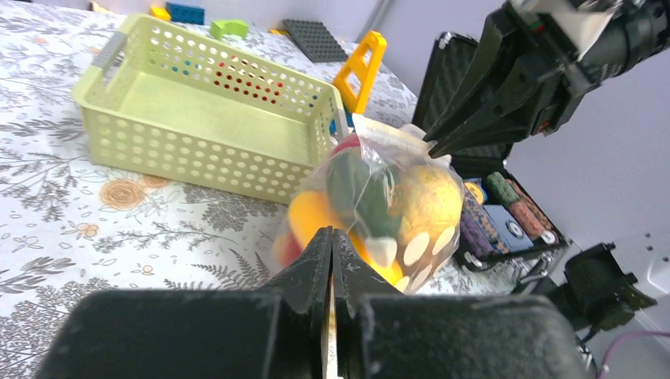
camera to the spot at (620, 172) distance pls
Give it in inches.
26.2
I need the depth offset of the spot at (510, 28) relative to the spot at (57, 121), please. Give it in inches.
-6.7
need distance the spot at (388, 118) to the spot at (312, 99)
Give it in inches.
9.4
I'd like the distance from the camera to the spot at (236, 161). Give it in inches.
14.8
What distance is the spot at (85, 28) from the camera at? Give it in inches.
19.6
